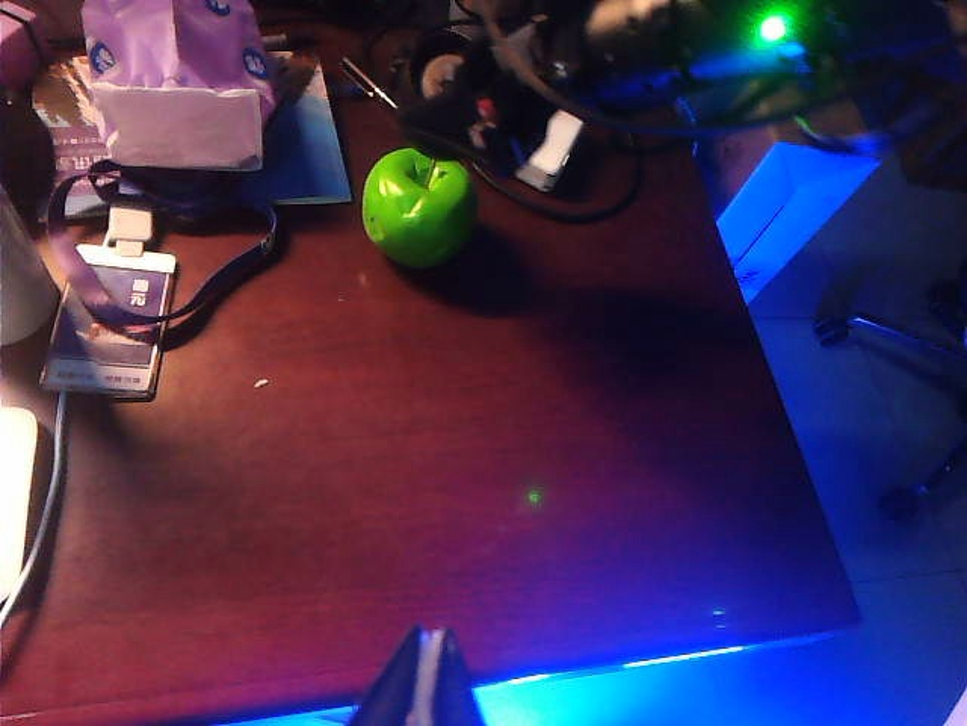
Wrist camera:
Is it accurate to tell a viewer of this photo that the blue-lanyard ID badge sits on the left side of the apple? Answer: Yes.
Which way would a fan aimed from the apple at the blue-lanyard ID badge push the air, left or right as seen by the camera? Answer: Left.
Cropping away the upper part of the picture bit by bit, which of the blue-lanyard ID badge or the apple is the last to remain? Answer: The blue-lanyard ID badge.
